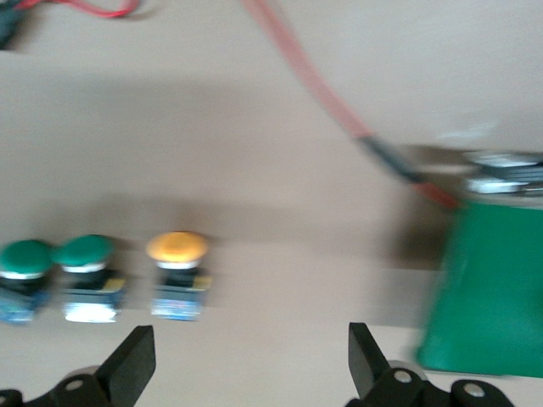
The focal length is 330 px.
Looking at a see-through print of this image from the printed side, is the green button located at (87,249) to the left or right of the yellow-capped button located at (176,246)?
left

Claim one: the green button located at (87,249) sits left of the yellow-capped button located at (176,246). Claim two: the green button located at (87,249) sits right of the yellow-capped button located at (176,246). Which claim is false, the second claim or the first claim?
the second claim

